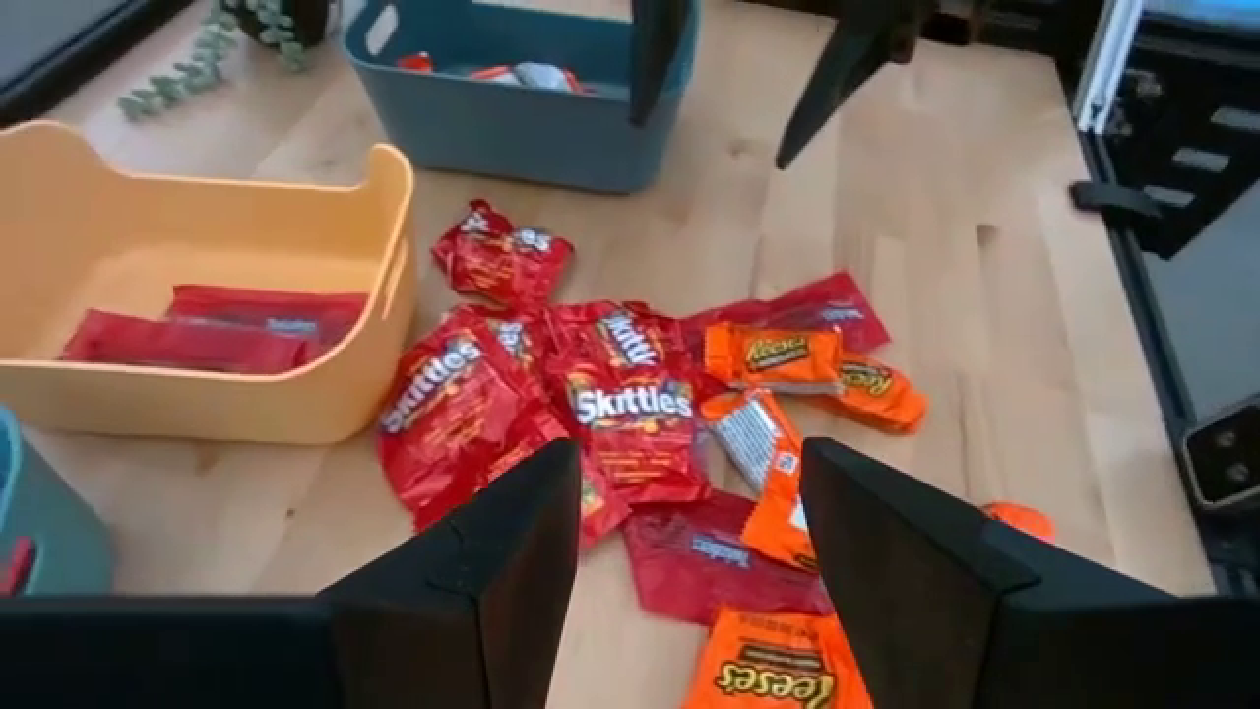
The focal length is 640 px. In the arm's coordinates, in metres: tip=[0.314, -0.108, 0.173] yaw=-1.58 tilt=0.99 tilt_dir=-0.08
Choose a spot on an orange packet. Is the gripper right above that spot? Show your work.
Orange packet: pixel (784, 361)
Spot straight below the gripper: (614, 678)
Error right in the image ≈ 0.081 m
Error up in the image ≈ 0.143 m
Image right, in the arm's axes = (cos(yaw), sin(yaw)) = (cos(-1.58), sin(-1.58)) = (-0.009, -1.000)
Image up, in the arm's axes = (-sin(yaw), cos(yaw)) = (1.000, -0.009)
Move = error right × image right + error up × image up = 0.081 × (-0.009, -1.000) + 0.143 × (1.000, -0.009) = (0.142, -0.082) m
New position = tip + move = (0.314, -0.108) + (0.142, -0.082) = (0.456, -0.190) m
Distance to move = √(0.142² + (-0.082)²) = 0.164 m
Lined up (within 0.02 m)? 0.164 ≥ 0.02, so no
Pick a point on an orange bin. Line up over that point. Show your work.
Orange bin: pixel (115, 235)
Spot straight below the gripper: (614, 678)
Error right in the image ≈ -0.281 m
Error up in the image ≈ 0.211 m
Image right, in the arm's axes = (cos(yaw), sin(yaw)) = (cos(-1.58), sin(-1.58)) = (-0.009, -1.000)
Image up, in the arm's axes = (-sin(yaw), cos(yaw)) = (1.000, -0.009)
Move = error right × image right + error up × image up = -0.281 × (-0.009, -1.000) + 0.211 × (1.000, -0.009) = (0.214, 0.279) m
New position = tip + move = (0.314, -0.108) + (0.214, 0.279) = (0.528, 0.171) m
Distance to move = √(0.214² + 0.279²) = 0.352 m
Lined up already (within 0.02 m)? 0.352 ≥ 0.02, so no
